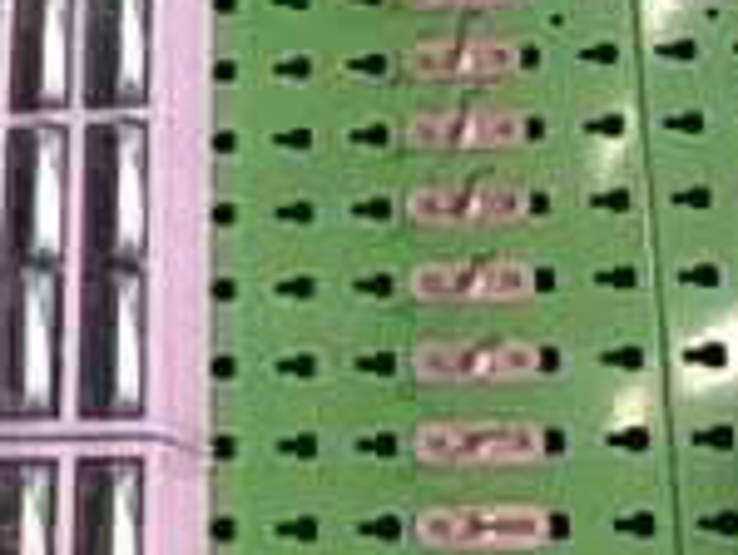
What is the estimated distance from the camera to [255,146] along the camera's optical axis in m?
0.698

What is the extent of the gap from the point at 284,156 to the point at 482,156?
127 mm

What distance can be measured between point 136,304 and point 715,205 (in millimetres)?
372

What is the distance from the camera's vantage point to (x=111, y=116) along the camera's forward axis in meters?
0.542

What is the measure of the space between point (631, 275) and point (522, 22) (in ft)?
0.589

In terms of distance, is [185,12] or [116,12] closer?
[116,12]

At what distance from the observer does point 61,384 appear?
1.674 ft

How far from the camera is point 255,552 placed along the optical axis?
2.097 feet

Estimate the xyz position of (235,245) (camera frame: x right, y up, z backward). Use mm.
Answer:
(-87, 20, -683)

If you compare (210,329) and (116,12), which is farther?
(210,329)

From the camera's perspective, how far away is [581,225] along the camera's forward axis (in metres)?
0.682

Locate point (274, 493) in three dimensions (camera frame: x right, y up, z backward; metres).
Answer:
(-0.058, -0.131, -0.647)

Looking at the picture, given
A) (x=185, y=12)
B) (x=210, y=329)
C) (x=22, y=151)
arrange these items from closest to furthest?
(x=22, y=151) → (x=185, y=12) → (x=210, y=329)

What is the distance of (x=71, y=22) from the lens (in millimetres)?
552

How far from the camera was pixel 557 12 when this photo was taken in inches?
28.18

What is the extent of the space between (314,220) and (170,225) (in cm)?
13.8

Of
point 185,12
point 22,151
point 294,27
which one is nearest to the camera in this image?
point 22,151

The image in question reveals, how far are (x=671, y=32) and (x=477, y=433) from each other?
29.0 centimetres

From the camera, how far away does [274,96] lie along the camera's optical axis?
706mm

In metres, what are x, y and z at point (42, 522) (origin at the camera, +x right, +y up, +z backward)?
(-0.154, -0.115, -0.489)

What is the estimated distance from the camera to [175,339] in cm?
56.5
